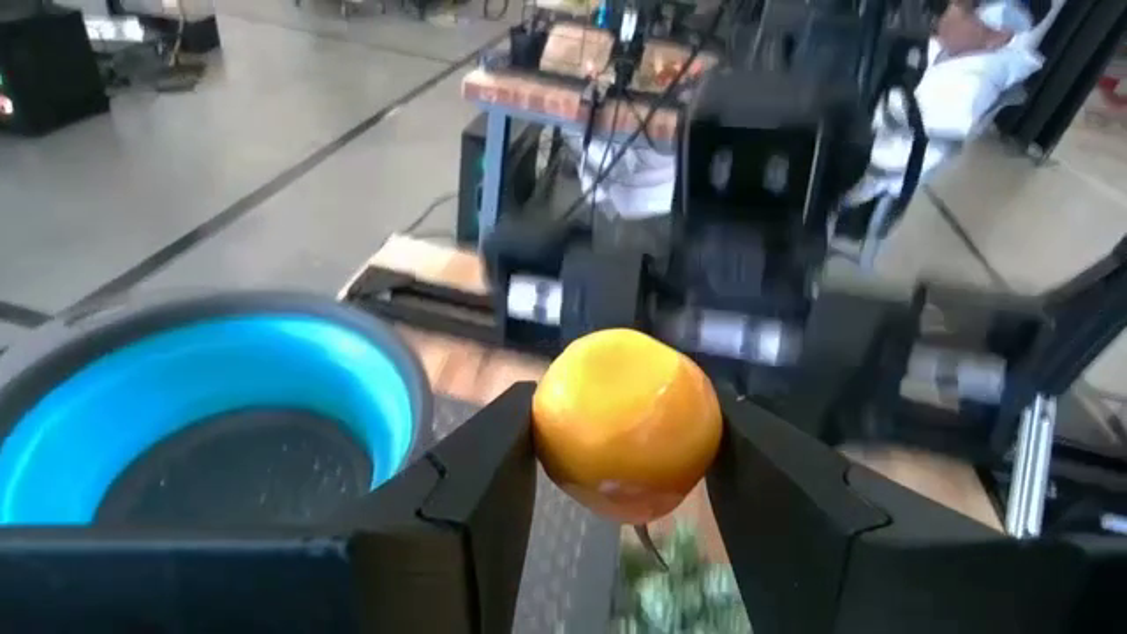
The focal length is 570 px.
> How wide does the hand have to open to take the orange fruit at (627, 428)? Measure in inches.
It measures about 1.2 in.
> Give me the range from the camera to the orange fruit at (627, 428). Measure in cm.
It's roughly 8.6 cm from the lens.
